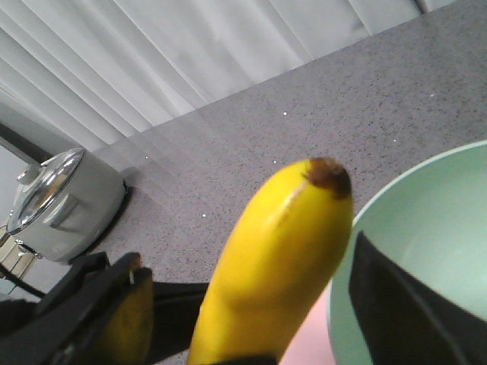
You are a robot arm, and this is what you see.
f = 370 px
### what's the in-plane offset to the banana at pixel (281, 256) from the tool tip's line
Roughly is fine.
right by 0.01 m, up by 0.01 m

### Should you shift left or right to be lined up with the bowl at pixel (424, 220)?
right

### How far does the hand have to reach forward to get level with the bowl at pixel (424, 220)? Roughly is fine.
approx. 0.16 m

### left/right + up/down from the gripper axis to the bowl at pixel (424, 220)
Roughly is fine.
right by 0.14 m, down by 0.06 m

